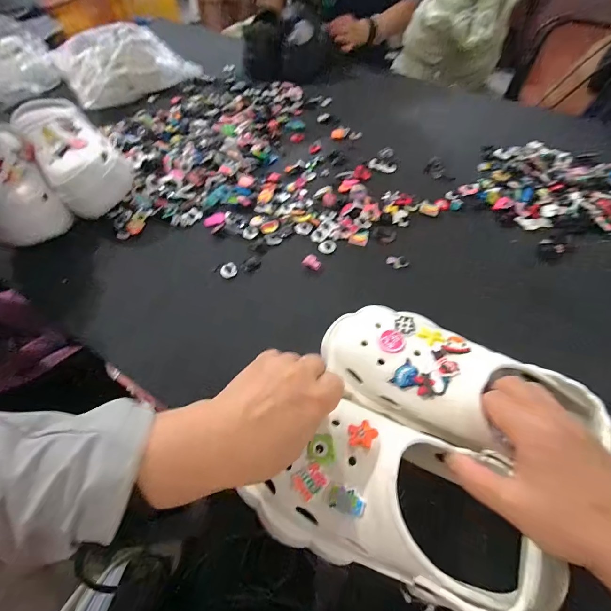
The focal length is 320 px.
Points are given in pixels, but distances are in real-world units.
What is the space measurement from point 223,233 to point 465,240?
388 mm

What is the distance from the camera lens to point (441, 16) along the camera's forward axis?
190.1 centimetres

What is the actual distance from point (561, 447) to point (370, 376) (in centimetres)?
14.5

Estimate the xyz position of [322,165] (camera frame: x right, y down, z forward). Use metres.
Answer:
(0.032, -0.271, 0.611)

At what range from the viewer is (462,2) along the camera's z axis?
6.506 ft

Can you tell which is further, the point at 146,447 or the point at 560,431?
the point at 560,431

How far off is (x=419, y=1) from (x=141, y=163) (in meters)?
2.38

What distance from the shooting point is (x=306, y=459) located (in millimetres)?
257

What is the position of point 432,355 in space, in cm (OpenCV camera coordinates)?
(11.7, 4.6, 29.1)

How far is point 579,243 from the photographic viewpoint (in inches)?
18.69

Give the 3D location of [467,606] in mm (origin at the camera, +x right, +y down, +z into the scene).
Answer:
(101, 187, 197)

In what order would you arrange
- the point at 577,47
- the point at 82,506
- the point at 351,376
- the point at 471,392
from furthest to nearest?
the point at 577,47 → the point at 351,376 → the point at 471,392 → the point at 82,506

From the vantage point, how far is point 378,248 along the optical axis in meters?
0.49

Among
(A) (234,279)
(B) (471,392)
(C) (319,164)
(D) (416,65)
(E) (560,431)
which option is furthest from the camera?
(D) (416,65)

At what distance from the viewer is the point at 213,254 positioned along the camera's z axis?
1.593ft

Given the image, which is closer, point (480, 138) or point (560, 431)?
point (560, 431)

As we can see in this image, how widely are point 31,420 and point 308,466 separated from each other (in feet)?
0.62

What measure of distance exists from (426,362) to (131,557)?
14.75 inches

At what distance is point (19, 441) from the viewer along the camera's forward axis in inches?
6.82

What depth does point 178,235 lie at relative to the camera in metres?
0.51

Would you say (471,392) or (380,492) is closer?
(380,492)

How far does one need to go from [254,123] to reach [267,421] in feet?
2.23

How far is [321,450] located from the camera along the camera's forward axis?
0.848ft
